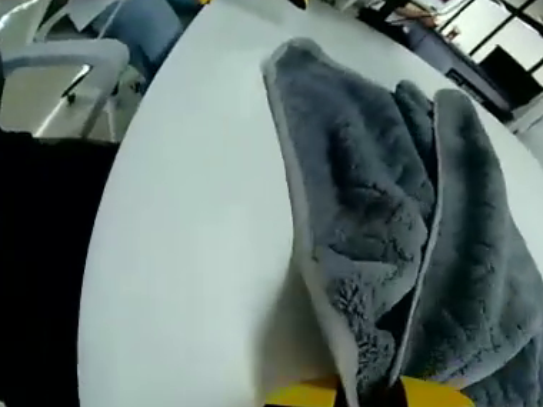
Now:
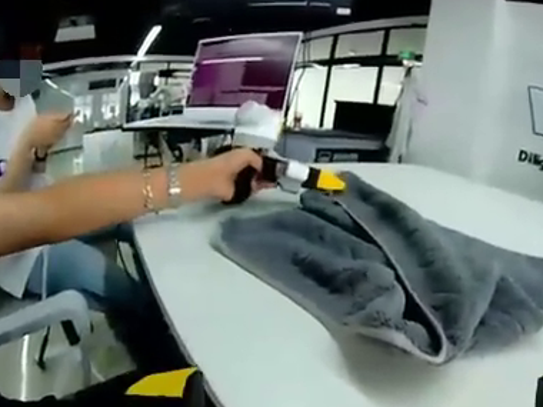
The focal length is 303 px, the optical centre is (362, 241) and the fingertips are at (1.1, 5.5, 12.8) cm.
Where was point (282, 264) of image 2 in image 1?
[314, 129]
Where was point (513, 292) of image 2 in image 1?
[530, 366]
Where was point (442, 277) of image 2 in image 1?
[467, 291]
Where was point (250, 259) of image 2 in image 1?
[285, 102]
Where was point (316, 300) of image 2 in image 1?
[312, 197]
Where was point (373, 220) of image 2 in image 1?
[451, 159]
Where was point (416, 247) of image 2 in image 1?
[473, 225]
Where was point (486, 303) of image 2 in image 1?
[495, 365]
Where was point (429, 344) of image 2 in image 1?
[373, 383]
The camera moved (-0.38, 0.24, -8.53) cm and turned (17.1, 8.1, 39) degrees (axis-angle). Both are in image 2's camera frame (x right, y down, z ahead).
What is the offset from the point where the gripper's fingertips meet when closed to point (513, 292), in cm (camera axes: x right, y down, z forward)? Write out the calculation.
Same point in image 1: (530, 366)
Lens distortion: too large to triangulate
Depth ≈ 22.9 cm
Right of the camera ≈ 12.7 cm
Down from the camera ≈ 4.3 cm
Offset = (right, down, depth) − fingertips = (12.7, 4.3, 22.9) − (1.1, 5.5, 12.8) = (11.6, -1.2, 10.1) cm
If I closed now, would that point be between the fingertips? no
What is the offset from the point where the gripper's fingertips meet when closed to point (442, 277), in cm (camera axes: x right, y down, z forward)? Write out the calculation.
Same point in image 1: (467, 291)
Lens distortion: too large to triangulate
Depth ≈ 24.7 cm
Right of the camera ≈ 6.7 cm
Down from the camera ≈ 3.1 cm
Offset = (right, down, depth) − fingertips = (6.7, 3.1, 24.7) − (1.1, 5.5, 12.8) = (5.6, -2.4, 11.9) cm
If I closed now, would that point be between the fingertips? no
